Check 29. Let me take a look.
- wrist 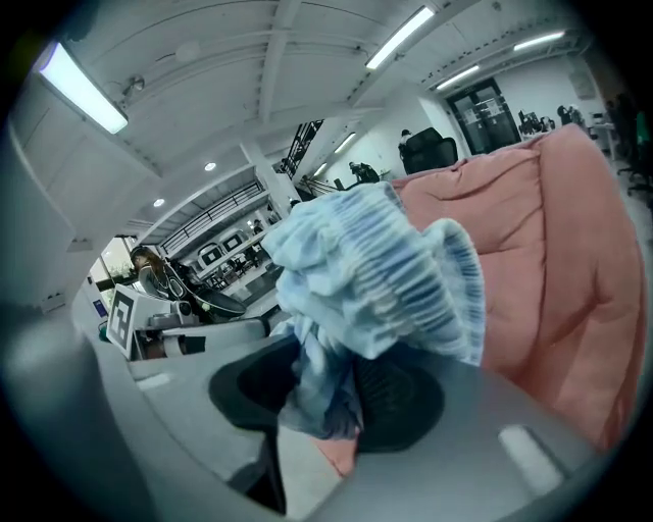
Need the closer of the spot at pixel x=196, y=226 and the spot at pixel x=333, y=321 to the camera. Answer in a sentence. Between the spot at pixel x=196, y=226 and the spot at pixel x=333, y=321, the one that comes first in depth is the spot at pixel x=333, y=321.
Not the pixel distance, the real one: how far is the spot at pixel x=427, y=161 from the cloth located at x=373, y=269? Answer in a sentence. From the spot at pixel x=427, y=161 to the cloth located at x=373, y=269 it is 1.667 m.
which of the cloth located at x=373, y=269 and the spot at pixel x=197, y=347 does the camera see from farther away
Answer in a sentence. Of the cloth located at x=373, y=269 and the spot at pixel x=197, y=347, the one farther from the camera is the spot at pixel x=197, y=347.
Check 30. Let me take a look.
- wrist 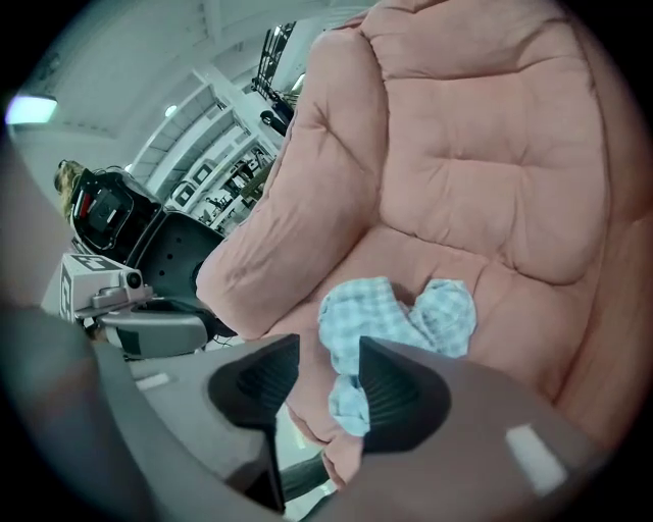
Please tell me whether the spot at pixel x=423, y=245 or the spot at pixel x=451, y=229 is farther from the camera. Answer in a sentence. As for the spot at pixel x=423, y=245 and the spot at pixel x=451, y=229, the farther away is the spot at pixel x=423, y=245.
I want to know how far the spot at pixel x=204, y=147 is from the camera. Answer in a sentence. The camera is separated from the spot at pixel x=204, y=147 by 1.468 m.
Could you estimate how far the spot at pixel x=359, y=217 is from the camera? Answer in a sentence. The spot at pixel x=359, y=217 sits 0.277 m from the camera.
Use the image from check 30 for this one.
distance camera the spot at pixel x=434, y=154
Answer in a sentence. Along the camera's viewing axis, the spot at pixel x=434, y=154 is 0.190 m out.
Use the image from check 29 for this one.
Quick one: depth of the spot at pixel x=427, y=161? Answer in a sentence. The camera's distance to the spot at pixel x=427, y=161 comes out to 1.117 m.
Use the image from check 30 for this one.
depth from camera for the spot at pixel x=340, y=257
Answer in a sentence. The spot at pixel x=340, y=257 appears at a camera distance of 0.284 m.
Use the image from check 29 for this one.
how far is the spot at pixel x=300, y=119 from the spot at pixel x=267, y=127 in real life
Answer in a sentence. The 3D distance between the spot at pixel x=267, y=127 and the spot at pixel x=300, y=119 comes to 0.683 m.
